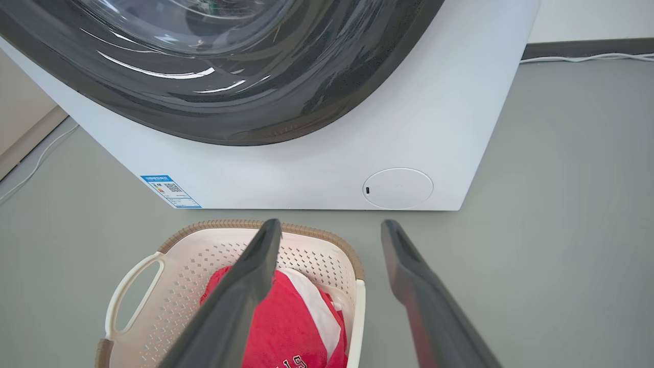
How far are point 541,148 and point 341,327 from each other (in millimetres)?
573

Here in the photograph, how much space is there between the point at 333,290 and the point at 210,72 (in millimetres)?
320

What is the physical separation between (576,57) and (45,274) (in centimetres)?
167.4

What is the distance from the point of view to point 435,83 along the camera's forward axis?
0.295m

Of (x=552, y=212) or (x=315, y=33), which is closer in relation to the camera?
(x=315, y=33)

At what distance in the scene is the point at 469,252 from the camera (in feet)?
1.434

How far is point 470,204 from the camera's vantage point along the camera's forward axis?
19.45 inches

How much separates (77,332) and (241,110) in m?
0.627

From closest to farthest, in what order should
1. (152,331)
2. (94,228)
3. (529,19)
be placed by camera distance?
(529,19) → (152,331) → (94,228)

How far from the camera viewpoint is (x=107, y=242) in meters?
0.664

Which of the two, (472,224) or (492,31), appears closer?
(492,31)

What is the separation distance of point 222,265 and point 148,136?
0.803 feet

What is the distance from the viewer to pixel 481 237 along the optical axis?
0.448 meters

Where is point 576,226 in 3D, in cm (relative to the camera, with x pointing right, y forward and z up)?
(43.1, 42.0, -4.0)

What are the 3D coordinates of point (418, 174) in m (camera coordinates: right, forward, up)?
(0.155, 0.427, 0.051)

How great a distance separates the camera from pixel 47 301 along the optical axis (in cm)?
60.1

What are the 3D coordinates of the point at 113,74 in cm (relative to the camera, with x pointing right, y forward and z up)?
(-26.5, 30.2, 16.0)

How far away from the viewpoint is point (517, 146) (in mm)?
557

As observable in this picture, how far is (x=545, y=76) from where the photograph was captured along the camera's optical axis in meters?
0.693

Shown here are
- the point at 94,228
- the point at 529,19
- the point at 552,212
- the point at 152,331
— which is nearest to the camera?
the point at 529,19

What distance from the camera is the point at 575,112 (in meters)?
0.585

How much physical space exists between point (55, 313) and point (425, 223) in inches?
34.69
